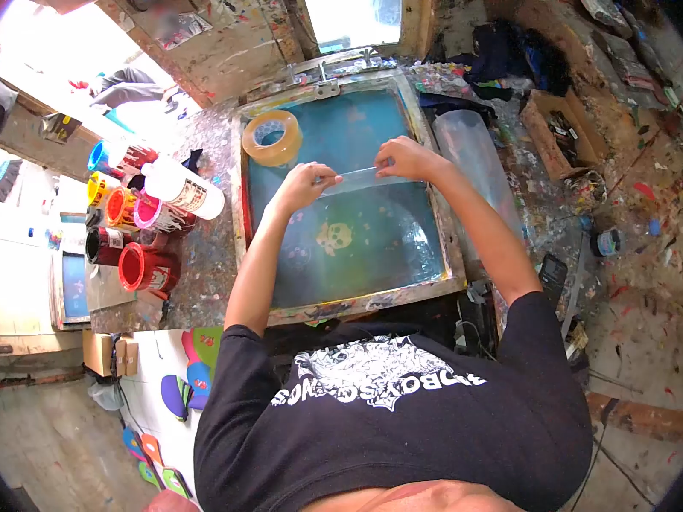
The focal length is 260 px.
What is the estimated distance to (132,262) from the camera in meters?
0.46

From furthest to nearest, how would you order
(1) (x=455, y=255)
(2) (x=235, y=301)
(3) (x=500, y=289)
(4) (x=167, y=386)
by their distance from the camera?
1. (4) (x=167, y=386)
2. (1) (x=455, y=255)
3. (2) (x=235, y=301)
4. (3) (x=500, y=289)

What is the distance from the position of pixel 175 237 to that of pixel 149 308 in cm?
21.6

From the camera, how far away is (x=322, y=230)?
1.784 feet

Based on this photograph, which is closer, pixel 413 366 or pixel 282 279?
pixel 413 366

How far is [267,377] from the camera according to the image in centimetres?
30.3

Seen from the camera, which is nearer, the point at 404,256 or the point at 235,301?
the point at 235,301

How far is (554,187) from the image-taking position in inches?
18.69

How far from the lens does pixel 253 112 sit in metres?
0.57

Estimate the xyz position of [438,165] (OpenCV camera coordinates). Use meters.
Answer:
(0.162, -0.151, 0.401)

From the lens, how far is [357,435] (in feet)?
0.62

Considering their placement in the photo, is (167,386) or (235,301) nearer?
(235,301)

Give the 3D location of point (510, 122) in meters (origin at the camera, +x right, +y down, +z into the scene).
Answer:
(0.435, -0.341, 0.507)

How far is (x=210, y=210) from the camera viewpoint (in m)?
0.58

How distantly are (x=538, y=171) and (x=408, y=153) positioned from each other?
15.05 inches

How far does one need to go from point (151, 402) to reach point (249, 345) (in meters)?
1.56

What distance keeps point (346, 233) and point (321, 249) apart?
60 millimetres

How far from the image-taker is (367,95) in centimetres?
56.9

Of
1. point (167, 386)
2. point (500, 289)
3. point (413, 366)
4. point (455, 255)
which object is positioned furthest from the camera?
point (167, 386)

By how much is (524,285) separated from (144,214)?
771 millimetres

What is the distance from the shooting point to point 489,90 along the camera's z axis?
527 mm

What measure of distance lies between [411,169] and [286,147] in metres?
0.29

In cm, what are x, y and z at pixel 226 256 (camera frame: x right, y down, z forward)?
(-27.0, 0.0, 57.5)
